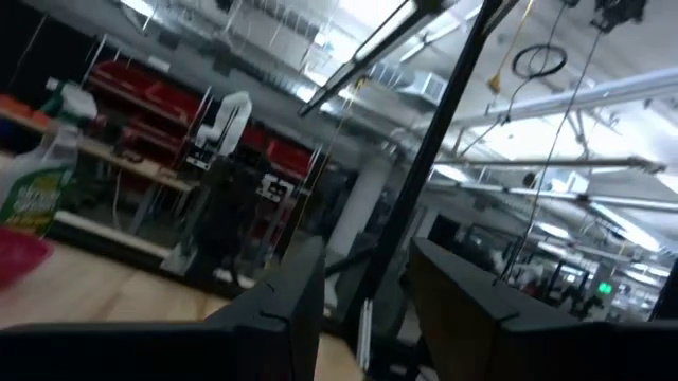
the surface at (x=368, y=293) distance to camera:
0.82 m.
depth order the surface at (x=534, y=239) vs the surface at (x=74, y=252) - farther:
The surface at (x=534, y=239).
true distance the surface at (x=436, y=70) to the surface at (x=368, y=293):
3.61 m.
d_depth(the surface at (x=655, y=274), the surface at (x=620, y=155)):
0.57 m.
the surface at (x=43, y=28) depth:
3.72 m.
